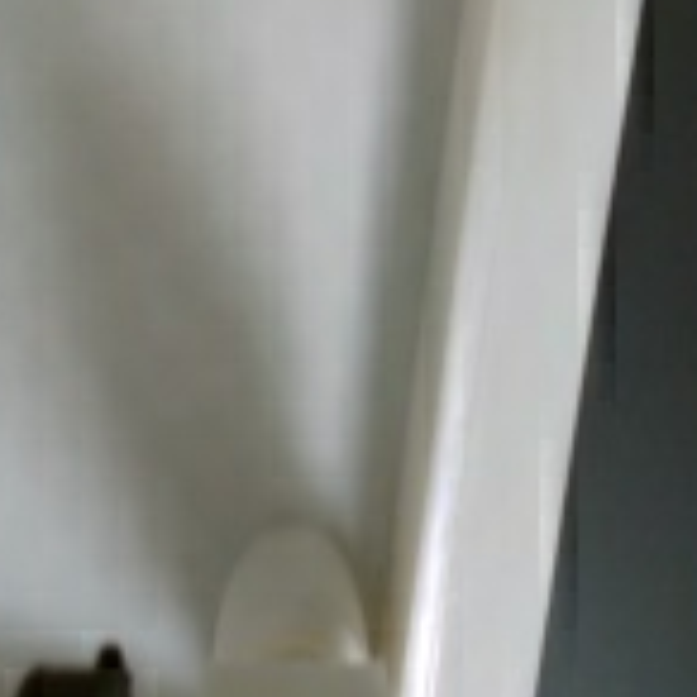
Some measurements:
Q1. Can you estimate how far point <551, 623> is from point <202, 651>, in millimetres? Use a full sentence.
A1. Between point <202, 651> and point <551, 623>, the distance is 82 millimetres.

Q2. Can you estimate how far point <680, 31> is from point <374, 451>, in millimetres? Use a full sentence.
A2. Between point <374, 451> and point <680, 31>, the distance is 82 millimetres.

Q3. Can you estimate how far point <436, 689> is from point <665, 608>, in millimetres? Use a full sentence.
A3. Between point <665, 608> and point <436, 689>, the distance is 70 millimetres.

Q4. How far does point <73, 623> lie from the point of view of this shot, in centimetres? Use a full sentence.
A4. In camera coordinates, point <73, 623> has a depth of 16.6 centimetres.

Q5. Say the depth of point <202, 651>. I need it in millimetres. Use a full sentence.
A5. The depth of point <202, 651> is 170 millimetres.

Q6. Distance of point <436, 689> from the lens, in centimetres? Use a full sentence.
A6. In camera coordinates, point <436, 689> has a depth of 15.0 centimetres.

